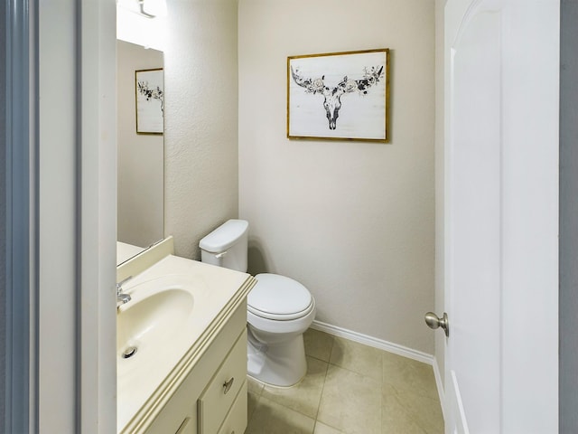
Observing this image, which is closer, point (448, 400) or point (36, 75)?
point (36, 75)

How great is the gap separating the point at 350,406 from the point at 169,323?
106 centimetres

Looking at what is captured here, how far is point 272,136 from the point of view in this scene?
6.71ft

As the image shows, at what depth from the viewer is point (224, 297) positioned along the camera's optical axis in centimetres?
107

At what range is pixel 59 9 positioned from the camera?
0.31 metres

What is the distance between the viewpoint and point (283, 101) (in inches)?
77.9

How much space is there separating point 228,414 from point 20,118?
3.75 ft

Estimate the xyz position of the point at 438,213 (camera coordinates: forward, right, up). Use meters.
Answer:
(1.59, 0.81, 0.02)

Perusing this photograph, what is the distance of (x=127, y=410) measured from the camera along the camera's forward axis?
2.03 ft

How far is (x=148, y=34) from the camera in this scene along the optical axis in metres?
1.30

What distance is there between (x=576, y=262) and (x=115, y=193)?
0.54 meters

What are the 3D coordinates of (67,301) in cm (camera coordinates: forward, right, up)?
(34, -26, -10)

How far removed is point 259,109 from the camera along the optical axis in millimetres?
2051

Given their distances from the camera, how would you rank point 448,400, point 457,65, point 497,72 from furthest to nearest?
point 448,400 → point 457,65 → point 497,72

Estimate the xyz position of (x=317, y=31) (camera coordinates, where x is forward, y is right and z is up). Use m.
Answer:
(1.83, 0.18, 1.15)

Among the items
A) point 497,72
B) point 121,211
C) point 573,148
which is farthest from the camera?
point 121,211

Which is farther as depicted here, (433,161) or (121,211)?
(433,161)

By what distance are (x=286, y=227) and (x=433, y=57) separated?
1.34 m

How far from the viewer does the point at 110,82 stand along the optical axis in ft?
1.24

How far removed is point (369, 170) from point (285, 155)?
58 cm

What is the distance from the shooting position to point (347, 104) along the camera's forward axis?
5.91ft

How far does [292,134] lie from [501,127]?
1.59 metres

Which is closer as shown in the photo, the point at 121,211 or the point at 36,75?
the point at 36,75
